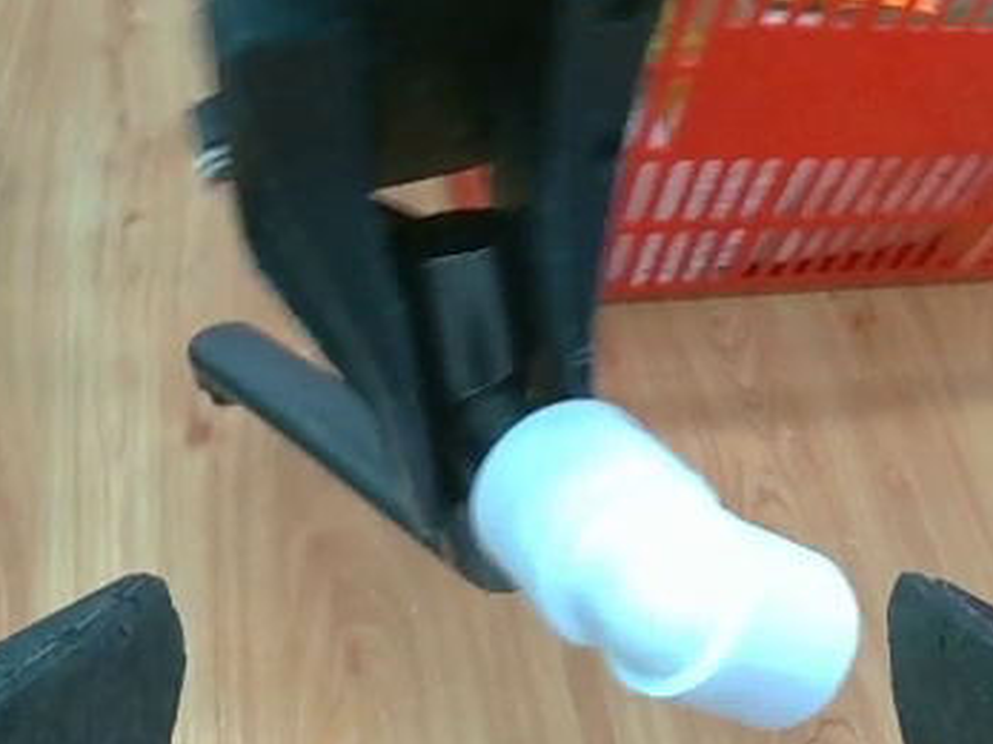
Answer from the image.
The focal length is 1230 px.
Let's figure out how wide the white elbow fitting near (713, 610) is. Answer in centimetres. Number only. 3.2
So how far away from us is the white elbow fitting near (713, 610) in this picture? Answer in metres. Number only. 0.194
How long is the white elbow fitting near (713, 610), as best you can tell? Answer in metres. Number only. 0.072
